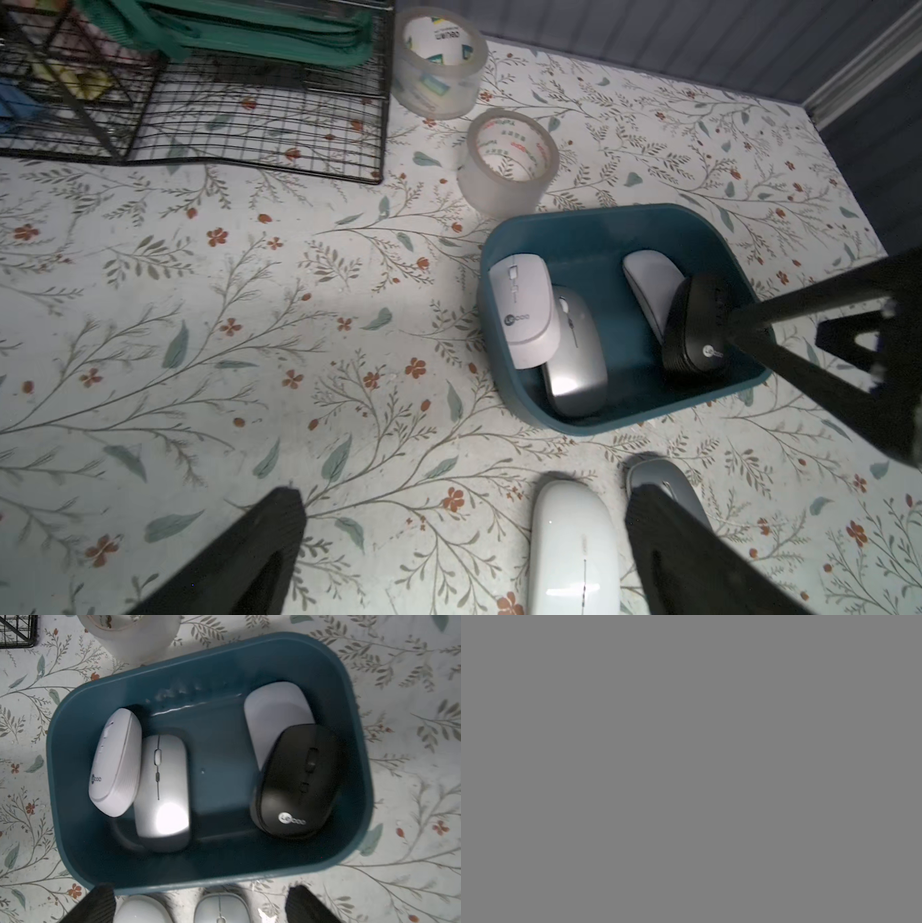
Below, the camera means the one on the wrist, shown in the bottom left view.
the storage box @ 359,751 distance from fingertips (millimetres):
137
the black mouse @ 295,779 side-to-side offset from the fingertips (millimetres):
68 to the right
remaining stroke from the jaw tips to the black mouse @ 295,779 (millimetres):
86
